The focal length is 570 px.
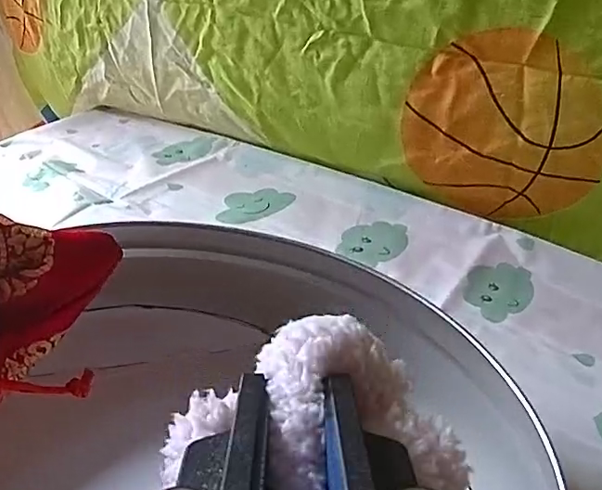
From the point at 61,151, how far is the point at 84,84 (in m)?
0.114

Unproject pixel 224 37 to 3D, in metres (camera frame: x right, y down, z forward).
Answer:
(-0.062, -0.167, 0.436)

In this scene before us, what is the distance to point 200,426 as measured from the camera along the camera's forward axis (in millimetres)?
109

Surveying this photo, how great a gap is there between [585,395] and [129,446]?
0.727ft

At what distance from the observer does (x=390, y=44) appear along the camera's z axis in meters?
0.365

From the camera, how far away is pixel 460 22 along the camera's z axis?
330 mm

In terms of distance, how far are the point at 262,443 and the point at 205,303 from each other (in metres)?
0.184

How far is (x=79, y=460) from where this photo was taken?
208 millimetres

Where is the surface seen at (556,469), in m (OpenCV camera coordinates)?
(0.074, 0.065, 0.144)

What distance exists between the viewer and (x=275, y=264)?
253 millimetres

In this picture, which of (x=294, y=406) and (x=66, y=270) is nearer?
(x=294, y=406)

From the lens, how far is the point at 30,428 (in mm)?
217

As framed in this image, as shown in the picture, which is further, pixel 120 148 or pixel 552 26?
pixel 120 148

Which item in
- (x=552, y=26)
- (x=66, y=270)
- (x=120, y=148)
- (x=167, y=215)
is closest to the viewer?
(x=66, y=270)

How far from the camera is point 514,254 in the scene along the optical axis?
0.373 meters

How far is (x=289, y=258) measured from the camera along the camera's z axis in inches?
9.79

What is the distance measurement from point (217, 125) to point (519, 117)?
274mm

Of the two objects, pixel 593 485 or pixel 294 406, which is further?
pixel 593 485

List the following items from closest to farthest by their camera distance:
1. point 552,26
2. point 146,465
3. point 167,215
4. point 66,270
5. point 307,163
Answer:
point 66,270 < point 146,465 < point 552,26 < point 167,215 < point 307,163

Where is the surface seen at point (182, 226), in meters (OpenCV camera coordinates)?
(-0.053, -0.008, 0.252)

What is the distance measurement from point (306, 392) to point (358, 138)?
0.332m

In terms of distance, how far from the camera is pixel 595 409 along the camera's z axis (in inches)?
9.93

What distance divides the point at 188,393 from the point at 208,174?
254 millimetres
